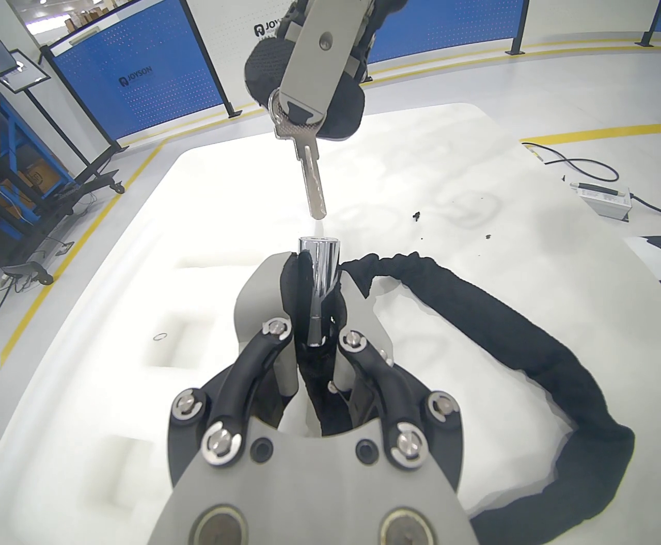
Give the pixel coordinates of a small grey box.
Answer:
(604, 198)

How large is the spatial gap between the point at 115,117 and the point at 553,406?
3.924 metres

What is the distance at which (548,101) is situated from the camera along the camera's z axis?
1.541m

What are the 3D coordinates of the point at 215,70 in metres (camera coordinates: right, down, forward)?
(-0.990, -2.016, 2.303)

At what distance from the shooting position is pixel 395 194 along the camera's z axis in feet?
1.021

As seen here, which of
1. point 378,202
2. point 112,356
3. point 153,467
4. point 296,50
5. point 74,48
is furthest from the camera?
point 74,48

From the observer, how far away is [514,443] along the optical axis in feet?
0.458

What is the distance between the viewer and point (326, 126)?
11.6cm

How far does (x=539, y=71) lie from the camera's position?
1858 mm

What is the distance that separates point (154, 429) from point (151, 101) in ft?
11.434

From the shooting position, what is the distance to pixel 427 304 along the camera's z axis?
20.4cm

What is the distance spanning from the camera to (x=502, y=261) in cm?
22.2

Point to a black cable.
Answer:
[573,164]

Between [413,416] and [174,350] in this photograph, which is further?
[174,350]

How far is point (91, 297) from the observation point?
0.284 meters

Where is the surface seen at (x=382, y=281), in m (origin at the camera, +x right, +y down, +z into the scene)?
(0.062, 0.004, 0.231)

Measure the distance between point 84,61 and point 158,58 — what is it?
2.615ft

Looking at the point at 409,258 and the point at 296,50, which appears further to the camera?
the point at 409,258

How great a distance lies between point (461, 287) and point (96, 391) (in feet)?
0.946
